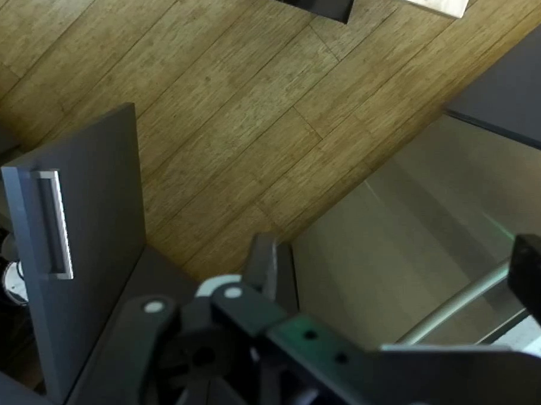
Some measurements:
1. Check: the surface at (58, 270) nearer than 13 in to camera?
No.
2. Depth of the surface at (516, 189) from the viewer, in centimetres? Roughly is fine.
81
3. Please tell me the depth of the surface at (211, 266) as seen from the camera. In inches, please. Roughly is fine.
57
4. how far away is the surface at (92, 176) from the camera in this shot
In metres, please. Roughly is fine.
0.82
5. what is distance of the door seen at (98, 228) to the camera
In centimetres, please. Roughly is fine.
86
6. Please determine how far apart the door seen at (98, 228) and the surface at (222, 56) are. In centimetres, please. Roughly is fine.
62
